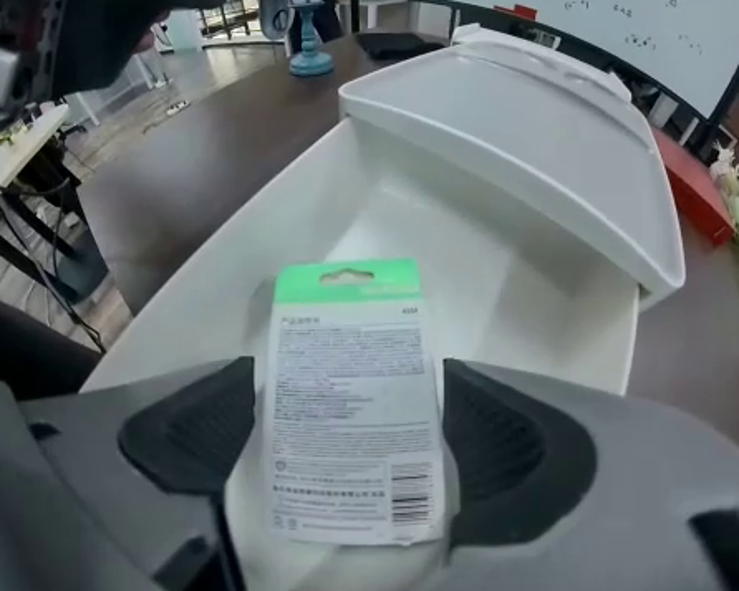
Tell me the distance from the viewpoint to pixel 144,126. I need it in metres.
1.456 m

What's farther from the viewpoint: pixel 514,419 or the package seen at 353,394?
the package seen at 353,394

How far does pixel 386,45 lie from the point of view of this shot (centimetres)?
32.7 cm

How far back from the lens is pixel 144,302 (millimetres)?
145 mm

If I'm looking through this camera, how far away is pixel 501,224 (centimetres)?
12.7 cm

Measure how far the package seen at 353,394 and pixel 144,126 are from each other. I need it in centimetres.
296.3 cm

